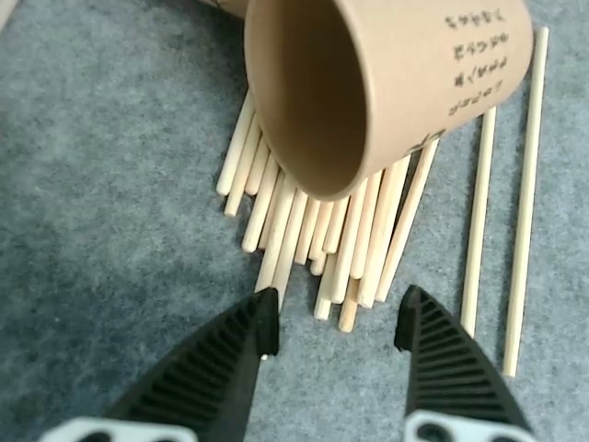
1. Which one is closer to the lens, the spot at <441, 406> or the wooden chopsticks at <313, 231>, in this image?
The spot at <441, 406>.
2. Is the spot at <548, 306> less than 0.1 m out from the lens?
No.
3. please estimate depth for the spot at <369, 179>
18.0 cm.
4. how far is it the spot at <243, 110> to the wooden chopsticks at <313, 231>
6.1 cm.
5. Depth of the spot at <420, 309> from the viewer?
11.9 cm.
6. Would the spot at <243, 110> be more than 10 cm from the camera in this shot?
Yes.
